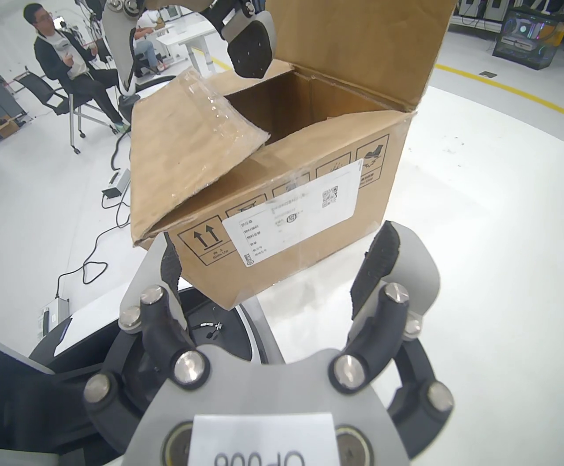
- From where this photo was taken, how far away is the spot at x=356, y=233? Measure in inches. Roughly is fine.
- 11 in
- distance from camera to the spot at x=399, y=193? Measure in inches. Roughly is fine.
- 13 in
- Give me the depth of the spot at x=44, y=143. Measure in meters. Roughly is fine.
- 2.70 m
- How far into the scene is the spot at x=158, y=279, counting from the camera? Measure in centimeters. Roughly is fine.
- 9 cm
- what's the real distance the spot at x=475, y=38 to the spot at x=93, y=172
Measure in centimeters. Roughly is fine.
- 453 cm
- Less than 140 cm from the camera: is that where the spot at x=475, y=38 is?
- no
